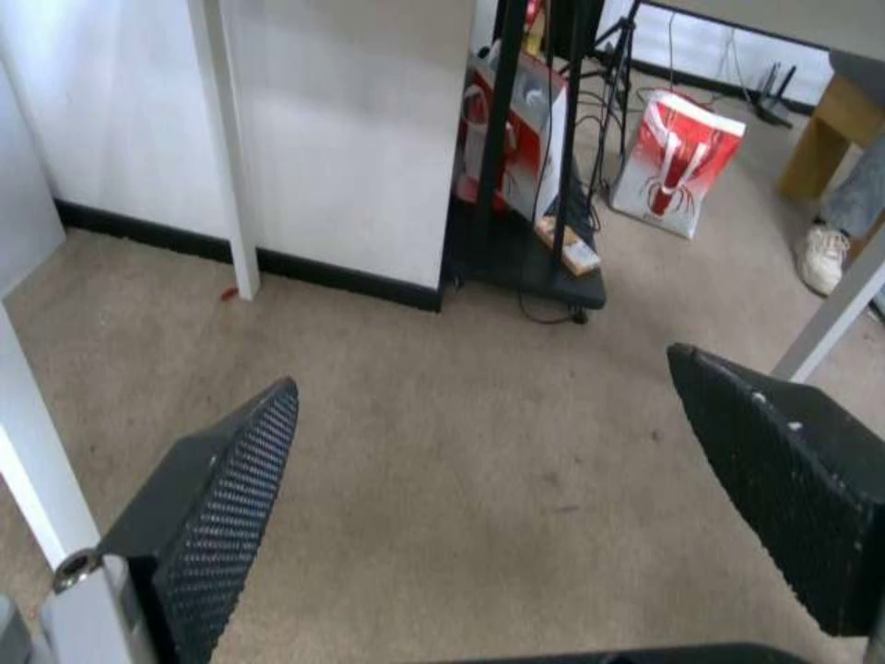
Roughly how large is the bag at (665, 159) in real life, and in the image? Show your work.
Physical size ≈ 26.0 cm
Edges: (632, 145), (714, 180)
Size in pixels = √((714 - 632)² + (180 - 145)²) = 89 px
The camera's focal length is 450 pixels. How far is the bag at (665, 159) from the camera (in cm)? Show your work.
Depth = focal length × physical size / size in pixels = 450 × 26.0 / 89 = 131.5 cm
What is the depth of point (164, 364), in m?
0.848
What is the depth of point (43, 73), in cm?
85.0
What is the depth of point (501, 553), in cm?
73.7
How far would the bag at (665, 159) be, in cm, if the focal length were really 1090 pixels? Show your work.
Depth = focal length × physical size / size in pixels = 1090 × 26.0 / 89 = 318.4 cm
